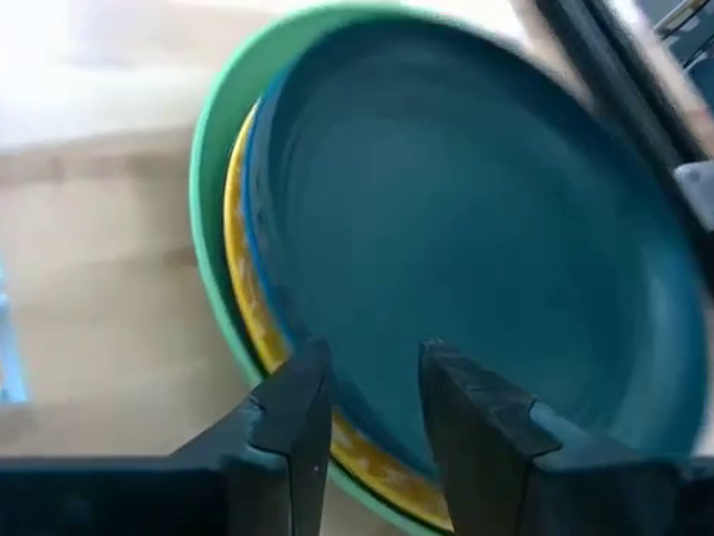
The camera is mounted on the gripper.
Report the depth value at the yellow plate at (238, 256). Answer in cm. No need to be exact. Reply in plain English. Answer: The depth of the yellow plate at (238, 256) is 14 cm.
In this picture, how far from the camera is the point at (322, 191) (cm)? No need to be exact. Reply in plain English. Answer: The point at (322, 191) is at a depth of 17 cm.
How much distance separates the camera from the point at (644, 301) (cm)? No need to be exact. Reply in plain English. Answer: The z-distance from the camera to the point at (644, 301) is 22 cm.
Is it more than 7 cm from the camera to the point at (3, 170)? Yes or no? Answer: Yes
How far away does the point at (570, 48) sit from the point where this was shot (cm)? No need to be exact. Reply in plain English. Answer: From the lens, the point at (570, 48) is about 38 cm away.
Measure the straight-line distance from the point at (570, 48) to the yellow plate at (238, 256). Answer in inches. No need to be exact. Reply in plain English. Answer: In the real scene, the point at (570, 48) and the yellow plate at (238, 256) are separated by 14 in, point to point.
